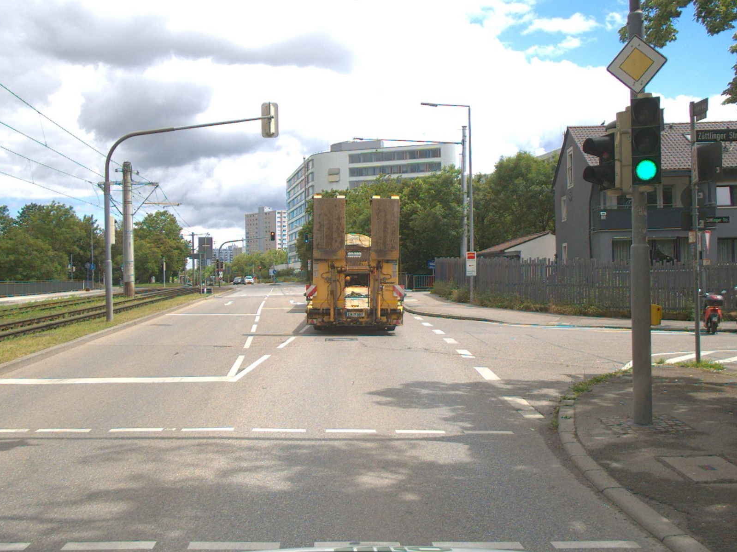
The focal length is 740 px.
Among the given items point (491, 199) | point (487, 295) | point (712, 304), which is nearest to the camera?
point (712, 304)

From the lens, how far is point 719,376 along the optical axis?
11.0 metres

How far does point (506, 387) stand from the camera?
1046 cm

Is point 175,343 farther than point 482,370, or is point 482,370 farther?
point 175,343

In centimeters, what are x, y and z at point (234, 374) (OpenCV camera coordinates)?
(-202, 141, 1120)

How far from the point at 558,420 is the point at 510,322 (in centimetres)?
1815

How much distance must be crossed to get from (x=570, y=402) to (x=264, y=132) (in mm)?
16520

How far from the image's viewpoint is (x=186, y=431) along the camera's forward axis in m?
7.15

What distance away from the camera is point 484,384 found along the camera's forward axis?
421 inches

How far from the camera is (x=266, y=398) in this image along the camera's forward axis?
9.01 metres

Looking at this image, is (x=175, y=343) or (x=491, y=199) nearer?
(x=175, y=343)

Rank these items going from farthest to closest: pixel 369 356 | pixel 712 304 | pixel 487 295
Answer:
pixel 487 295, pixel 712 304, pixel 369 356

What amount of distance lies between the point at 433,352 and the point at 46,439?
367 inches

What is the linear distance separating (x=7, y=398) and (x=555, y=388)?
7.10 metres

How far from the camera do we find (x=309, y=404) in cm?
890

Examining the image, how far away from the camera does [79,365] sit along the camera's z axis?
40.9 ft

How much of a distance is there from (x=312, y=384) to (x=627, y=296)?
19667mm

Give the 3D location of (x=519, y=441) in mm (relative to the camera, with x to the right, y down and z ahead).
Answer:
(1411, 1477, 6973)

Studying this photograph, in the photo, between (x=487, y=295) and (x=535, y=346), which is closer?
(x=535, y=346)

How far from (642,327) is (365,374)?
15.3 metres

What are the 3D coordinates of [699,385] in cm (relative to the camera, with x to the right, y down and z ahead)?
(433, 137, 983)

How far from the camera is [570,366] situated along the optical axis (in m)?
13.1

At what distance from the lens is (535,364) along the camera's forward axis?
43.6ft
